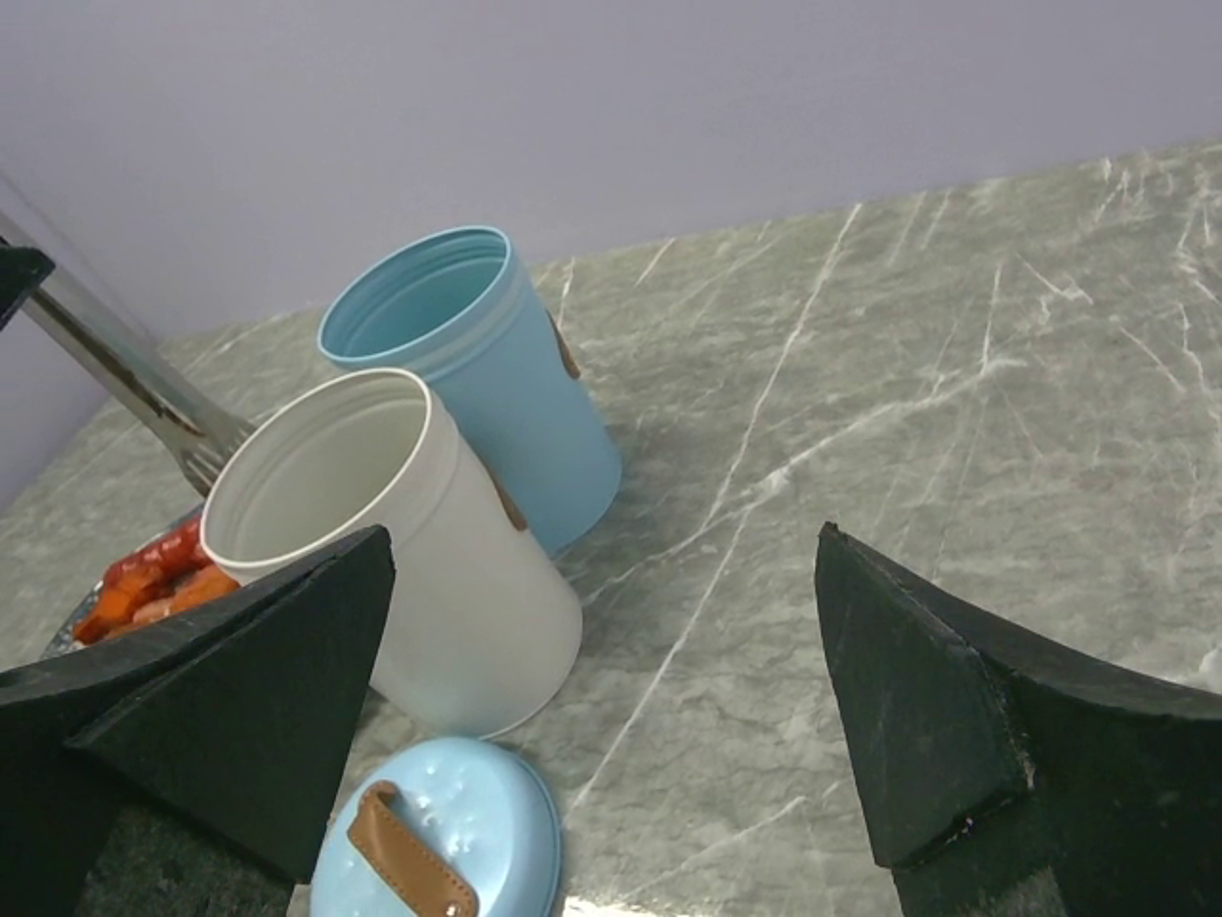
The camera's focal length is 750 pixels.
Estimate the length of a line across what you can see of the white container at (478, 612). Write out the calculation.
Actual size ≈ 18.3 cm
Opposite edges: (262, 427), (570, 671)
Size in pixels = √((570 − 262)² + (671 − 427)²) = 393 px
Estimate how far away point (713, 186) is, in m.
0.588
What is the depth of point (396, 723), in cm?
38.8
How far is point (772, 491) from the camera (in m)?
0.408
